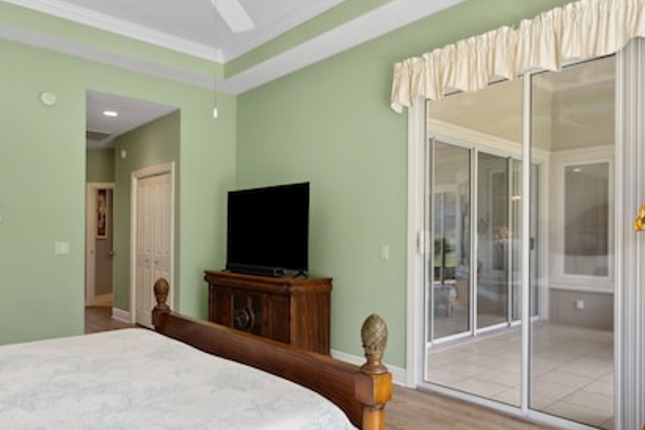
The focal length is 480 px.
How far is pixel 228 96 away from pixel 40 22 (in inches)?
80.0

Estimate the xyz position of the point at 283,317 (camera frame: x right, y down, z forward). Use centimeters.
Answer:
(-34, 92, 421)

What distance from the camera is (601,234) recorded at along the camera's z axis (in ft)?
9.56

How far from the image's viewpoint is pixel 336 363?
179 cm

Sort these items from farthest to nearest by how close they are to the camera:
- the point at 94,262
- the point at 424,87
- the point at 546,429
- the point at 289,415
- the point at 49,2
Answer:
the point at 94,262
the point at 49,2
the point at 424,87
the point at 546,429
the point at 289,415

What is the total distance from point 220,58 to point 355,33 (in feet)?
6.13

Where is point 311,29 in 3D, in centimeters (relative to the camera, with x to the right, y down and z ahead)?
(-8, -160, 428)

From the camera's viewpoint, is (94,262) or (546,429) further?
(94,262)

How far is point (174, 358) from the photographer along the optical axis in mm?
2152

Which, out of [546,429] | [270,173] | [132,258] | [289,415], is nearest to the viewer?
[289,415]

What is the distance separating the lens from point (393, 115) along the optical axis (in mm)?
4044

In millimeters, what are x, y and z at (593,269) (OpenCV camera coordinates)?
(1781, 355, 2969)

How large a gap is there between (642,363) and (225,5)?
326 centimetres

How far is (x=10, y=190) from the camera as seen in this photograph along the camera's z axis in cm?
443

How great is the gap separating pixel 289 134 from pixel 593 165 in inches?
119

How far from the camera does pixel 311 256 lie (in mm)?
4761

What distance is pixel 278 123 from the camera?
17.2ft

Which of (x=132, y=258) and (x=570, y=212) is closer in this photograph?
(x=570, y=212)

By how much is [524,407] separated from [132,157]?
5.83 meters

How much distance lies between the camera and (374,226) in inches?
164

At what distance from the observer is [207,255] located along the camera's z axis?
18.6 feet

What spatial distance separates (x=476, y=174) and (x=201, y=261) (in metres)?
3.21

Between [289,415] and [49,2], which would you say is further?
[49,2]
